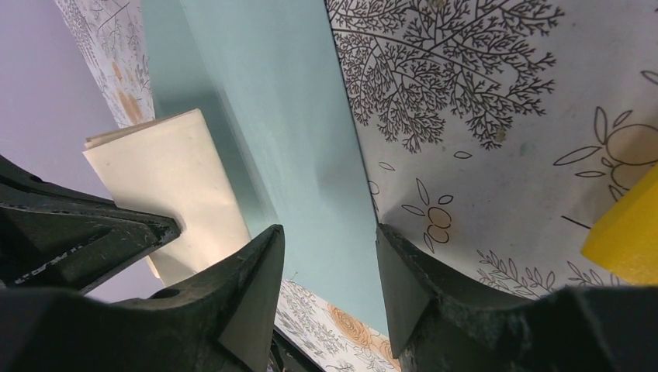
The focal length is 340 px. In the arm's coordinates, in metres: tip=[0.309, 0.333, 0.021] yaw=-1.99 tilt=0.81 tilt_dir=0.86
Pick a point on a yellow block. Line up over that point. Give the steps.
Yellow block: pixel (620, 247)
Going straight down, the gripper lands at: (356, 212)
Gap right in the picture ≈ 0.086 m
Gap up in the picture ≈ 0.050 m (as if seen from straight overhead; perspective puts the point's pixel below the landing spot)
Picture right, in the arm's axes = (cos(yaw), sin(yaw)) = (cos(-1.99), sin(-1.99)) = (-0.407, -0.913)
Picture up, in the arm's axes = (-sin(yaw), cos(yaw)) = (0.913, -0.407)
Move = gap right × picture right + gap up × picture up = 0.086 × (-0.407, -0.913) + 0.050 × (0.913, -0.407) = (0.011, -0.099) m
Target = tip + move = (0.309, 0.333) + (0.011, -0.099) = (0.320, 0.234) m
Distance to move = √(0.011² + (-0.099)²) = 0.100 m
Lined up already (within 0.02 m)? 0.100 ≥ 0.02, so no
